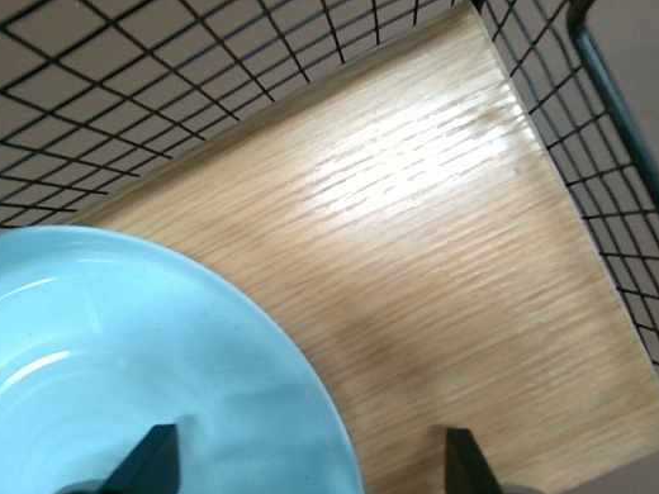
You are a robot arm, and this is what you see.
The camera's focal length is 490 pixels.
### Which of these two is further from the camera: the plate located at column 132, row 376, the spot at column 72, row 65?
That's the spot at column 72, row 65.

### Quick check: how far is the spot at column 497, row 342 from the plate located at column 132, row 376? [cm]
11.8 cm or so.

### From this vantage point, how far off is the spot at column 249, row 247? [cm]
Around 16.0 cm.

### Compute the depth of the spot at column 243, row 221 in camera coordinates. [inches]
About 6.3 in.

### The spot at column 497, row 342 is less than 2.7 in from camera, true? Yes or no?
no

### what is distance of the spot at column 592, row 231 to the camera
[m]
Close to 0.297 m.

